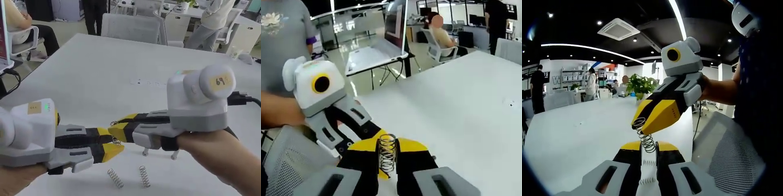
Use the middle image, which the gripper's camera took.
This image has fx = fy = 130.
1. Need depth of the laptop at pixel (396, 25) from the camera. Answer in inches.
Roughly 19.4 inches.
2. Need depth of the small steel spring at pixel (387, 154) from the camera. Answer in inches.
Roughly 4.5 inches.
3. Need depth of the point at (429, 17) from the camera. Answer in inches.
Roughly 60.6 inches.
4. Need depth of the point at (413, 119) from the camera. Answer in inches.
Roughly 15.9 inches.
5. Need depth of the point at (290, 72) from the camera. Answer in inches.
Roughly 4.9 inches.
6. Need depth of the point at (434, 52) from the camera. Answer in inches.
Roughly 78.6 inches.
